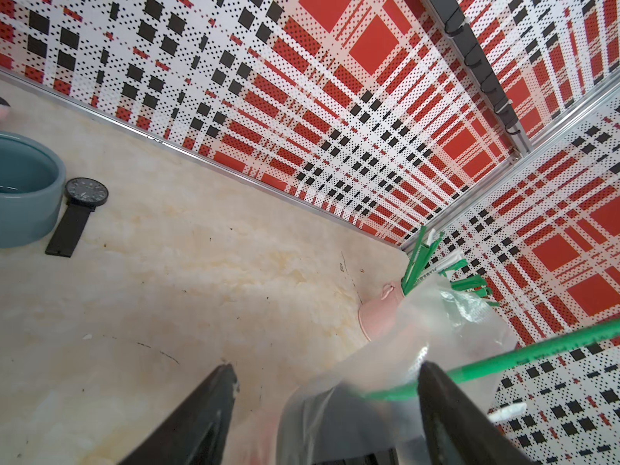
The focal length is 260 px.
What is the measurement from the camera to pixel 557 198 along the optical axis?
2.108 feet

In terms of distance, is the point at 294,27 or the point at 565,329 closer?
the point at 294,27

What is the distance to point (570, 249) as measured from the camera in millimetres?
600

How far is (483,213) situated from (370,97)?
0.520 m

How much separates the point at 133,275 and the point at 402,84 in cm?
56.7

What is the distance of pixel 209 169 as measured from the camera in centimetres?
53.5

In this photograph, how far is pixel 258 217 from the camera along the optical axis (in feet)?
1.720

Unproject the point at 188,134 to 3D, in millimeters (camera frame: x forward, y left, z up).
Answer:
(541, 243, 185)

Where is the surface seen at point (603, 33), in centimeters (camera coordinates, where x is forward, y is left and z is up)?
(51.4, -62.9, 39.9)

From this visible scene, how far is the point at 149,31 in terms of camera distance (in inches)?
16.09

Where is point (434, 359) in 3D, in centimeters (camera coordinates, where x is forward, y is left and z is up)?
(12.4, -6.1, -5.8)

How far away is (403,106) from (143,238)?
0.552 m

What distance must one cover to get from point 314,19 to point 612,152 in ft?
2.463

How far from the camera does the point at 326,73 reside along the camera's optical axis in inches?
19.48

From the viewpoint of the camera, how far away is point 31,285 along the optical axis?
26.2cm

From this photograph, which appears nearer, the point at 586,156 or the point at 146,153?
the point at 146,153

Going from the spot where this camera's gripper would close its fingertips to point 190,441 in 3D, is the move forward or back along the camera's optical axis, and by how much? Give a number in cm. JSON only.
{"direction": "back", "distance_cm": 2.6}

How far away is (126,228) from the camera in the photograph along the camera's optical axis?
0.351 meters

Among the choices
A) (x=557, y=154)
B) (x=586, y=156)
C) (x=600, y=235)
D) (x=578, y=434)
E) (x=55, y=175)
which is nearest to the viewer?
(x=55, y=175)

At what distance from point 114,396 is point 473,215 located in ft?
2.994

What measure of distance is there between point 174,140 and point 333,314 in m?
0.449

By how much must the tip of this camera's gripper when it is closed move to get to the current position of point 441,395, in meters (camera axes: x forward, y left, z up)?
(-0.020, -0.033, 0.004)

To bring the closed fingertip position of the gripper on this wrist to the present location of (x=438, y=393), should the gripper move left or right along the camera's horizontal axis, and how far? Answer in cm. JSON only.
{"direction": "right", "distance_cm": 3.3}

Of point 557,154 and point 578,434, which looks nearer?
point 578,434

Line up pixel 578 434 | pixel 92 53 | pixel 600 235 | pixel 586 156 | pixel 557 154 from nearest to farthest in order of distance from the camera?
pixel 92 53 → pixel 578 434 → pixel 600 235 → pixel 586 156 → pixel 557 154

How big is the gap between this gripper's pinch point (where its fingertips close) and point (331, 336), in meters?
0.379

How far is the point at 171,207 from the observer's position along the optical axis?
16.24 inches
